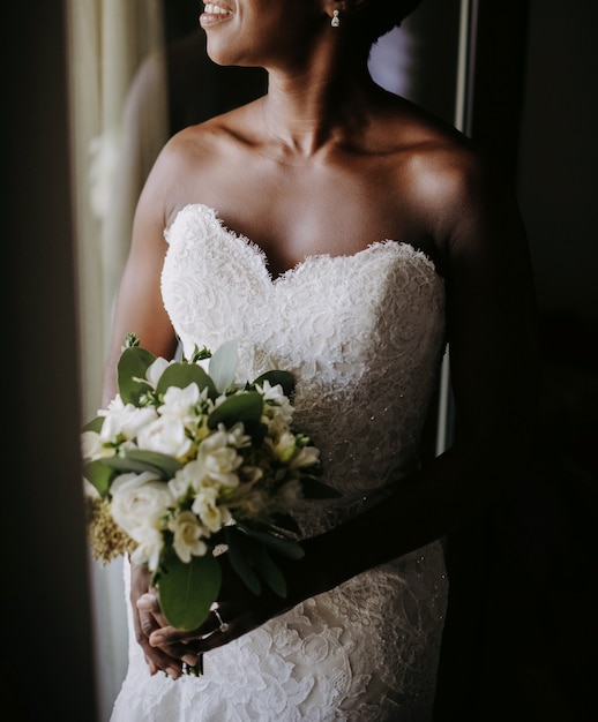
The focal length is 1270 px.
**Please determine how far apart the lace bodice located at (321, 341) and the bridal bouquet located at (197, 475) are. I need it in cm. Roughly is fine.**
28cm.

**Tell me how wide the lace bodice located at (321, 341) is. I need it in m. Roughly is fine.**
0.31m.

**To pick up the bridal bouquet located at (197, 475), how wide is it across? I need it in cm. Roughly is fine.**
24cm.

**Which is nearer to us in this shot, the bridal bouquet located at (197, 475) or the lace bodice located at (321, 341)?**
The bridal bouquet.

